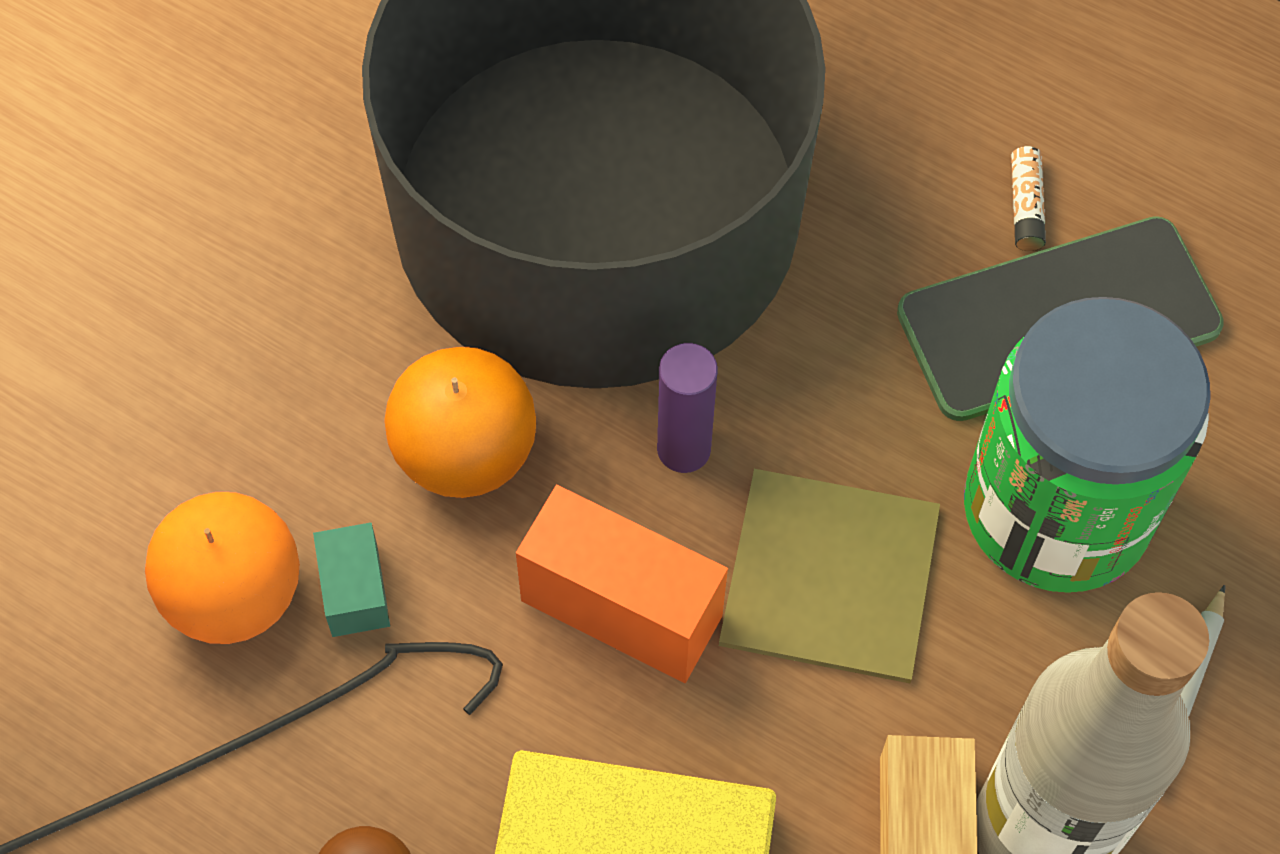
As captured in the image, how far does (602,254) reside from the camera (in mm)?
1056

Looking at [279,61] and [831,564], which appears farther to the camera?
[279,61]

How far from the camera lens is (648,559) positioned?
934 mm

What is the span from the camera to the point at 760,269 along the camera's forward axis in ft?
3.267

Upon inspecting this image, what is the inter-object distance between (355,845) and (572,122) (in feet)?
1.239

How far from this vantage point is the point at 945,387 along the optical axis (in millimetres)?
1023

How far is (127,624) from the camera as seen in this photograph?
3.211 feet

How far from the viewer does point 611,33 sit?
3.623 ft

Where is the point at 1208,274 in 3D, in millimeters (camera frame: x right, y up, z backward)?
(268, 72, -1059)

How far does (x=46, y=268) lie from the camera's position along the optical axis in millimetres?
1056

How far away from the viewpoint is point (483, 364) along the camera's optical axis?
971 millimetres

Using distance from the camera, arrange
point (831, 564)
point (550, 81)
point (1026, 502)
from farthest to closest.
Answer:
point (550, 81) → point (831, 564) → point (1026, 502)

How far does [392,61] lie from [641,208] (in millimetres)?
139

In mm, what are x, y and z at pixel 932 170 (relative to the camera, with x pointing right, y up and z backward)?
(141, 124, -1083)

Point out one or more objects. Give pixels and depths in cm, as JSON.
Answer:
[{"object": "block", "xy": [351, 579], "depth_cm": 96.1}, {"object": "tile", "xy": [830, 576], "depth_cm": 98.5}]

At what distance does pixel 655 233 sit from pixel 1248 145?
293mm

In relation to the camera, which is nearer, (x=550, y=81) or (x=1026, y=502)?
(x=1026, y=502)

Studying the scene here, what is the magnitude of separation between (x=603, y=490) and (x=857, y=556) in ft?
0.385
